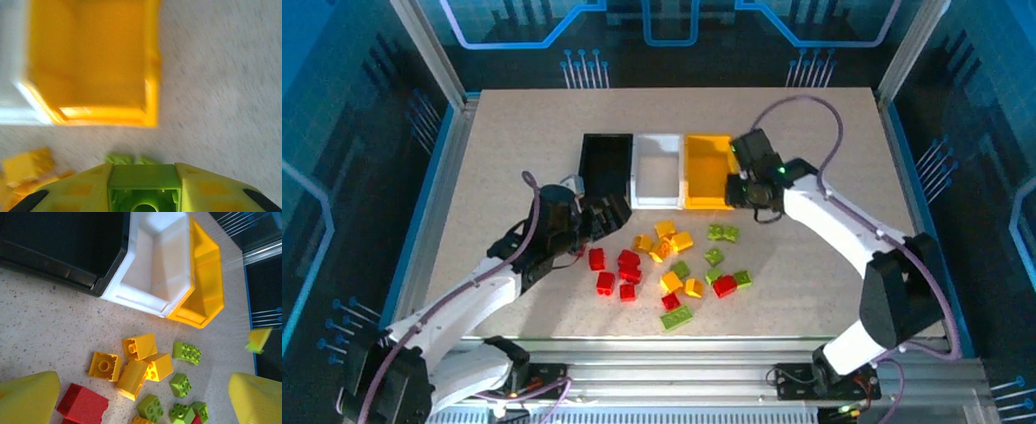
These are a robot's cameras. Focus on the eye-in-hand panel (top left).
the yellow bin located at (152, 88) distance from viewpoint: 14.7 cm
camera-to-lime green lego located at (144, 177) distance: 7.7 cm
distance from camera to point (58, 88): 18.9 cm
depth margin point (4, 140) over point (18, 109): 5.0 cm
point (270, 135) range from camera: 19.9 cm
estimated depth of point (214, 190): 7.0 cm
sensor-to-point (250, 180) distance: 19.8 cm
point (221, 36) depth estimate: 21.2 cm
